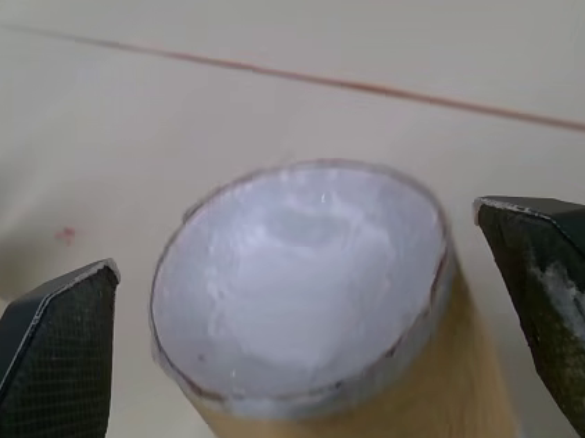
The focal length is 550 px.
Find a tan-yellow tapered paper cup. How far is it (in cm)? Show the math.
Pixel: (318, 327)
Endpoints: (182, 389), (467, 291)
Size in pixels = sqrt((467 - 182)^2 + (389 - 291)^2) = 301 px
True size ≈ 4.9 cm
Distance from the camera = focal length * true size / size in pixels = 550 * 4.9 / 301 = 9.0 cm
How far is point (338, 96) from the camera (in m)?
0.26
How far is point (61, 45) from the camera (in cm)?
40.3
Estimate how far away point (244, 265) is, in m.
0.10
